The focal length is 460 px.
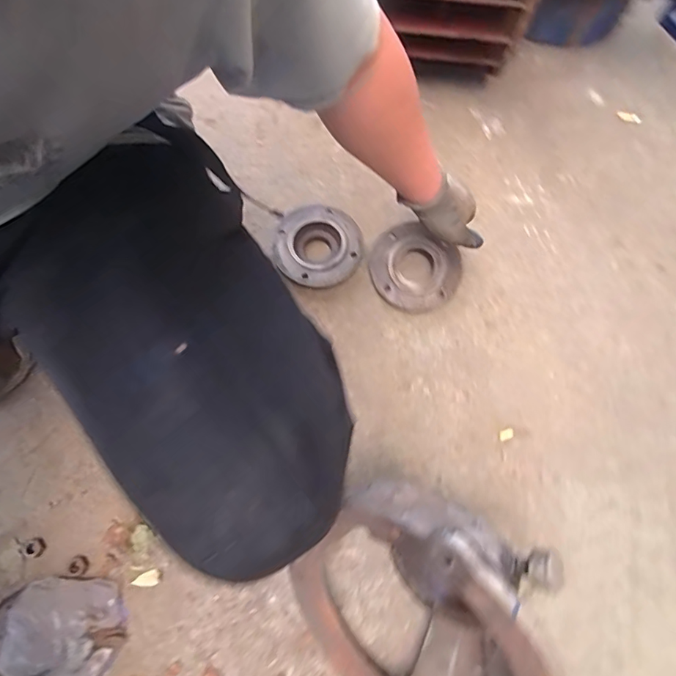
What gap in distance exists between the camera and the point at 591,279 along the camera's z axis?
0.809 meters

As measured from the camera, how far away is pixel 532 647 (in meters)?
0.396

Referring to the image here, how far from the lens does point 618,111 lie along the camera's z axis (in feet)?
3.039

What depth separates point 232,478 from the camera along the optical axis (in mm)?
275

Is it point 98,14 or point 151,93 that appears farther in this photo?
point 151,93

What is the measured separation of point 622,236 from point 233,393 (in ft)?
2.777

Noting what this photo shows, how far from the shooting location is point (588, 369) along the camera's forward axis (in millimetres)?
764

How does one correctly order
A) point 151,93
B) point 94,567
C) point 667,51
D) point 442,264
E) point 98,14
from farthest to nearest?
1. point 667,51
2. point 442,264
3. point 94,567
4. point 151,93
5. point 98,14

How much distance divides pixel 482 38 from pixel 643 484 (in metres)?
0.760

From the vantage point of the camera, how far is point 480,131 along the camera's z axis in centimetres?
90.9

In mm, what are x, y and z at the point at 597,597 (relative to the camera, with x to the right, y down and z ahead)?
(373, 373, 665)

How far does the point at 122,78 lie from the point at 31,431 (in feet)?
2.093

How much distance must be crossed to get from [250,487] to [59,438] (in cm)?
57.3

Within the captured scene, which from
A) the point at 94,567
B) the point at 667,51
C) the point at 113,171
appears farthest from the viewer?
the point at 667,51

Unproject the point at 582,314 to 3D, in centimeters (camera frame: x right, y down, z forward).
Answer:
(41.9, -4.1, 79.4)

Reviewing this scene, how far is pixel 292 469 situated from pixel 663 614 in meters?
0.695

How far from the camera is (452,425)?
2.408 feet

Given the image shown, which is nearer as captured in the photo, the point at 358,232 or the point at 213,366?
the point at 213,366

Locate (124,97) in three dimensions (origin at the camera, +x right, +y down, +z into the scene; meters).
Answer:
(-0.121, -0.136, 0.262)

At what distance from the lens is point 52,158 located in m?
0.279

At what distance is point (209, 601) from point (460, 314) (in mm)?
576

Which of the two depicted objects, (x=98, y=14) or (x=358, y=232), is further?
(x=358, y=232)

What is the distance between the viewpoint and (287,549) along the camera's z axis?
11.64 inches
